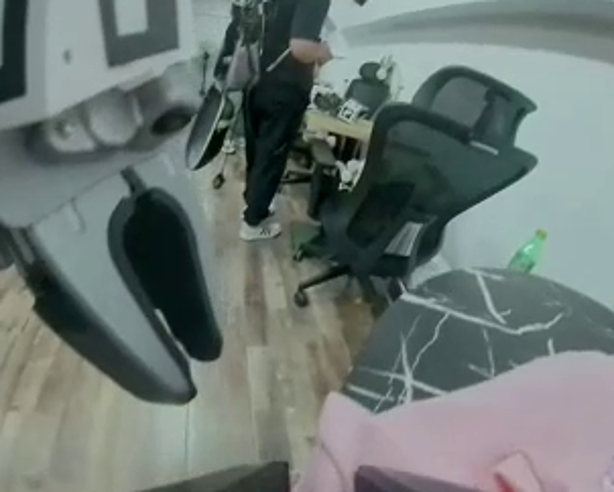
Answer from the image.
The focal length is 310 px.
What's the z-distance of pixel 554,232 from the camera? Reply in plain English.

From the lens, pixel 554,232 is about 92.8 centimetres away.

checking depth order, pixel 606,346 or pixel 328,342 nearer the camera? Reply in plain English.

Checking pixel 606,346 against pixel 328,342, the one with less depth is pixel 606,346.

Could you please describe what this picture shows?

A robot gripper hangs at the left of an office-like room with a wooden floor, a black mesh chair, a standing person, a green bottle and a pink cloth on a dark marble-patterned surface.

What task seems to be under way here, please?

Possibly handling a piece of cloth

distance camera pixel 70,228
Reply in plain English.

The camera sees pixel 70,228 at a depth of 9.3 centimetres.

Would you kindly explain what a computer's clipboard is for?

It temporarily holds copied or cut data so that it can be pasted elsewhere.

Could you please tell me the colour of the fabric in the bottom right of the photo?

Pink

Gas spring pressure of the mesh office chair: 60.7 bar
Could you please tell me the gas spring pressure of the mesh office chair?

60.7 bar

What distance separates the person located at 291,51 from the camera? Reply in plain English.

The range from the camera to the person located at 291,51 is 123.0 centimetres.

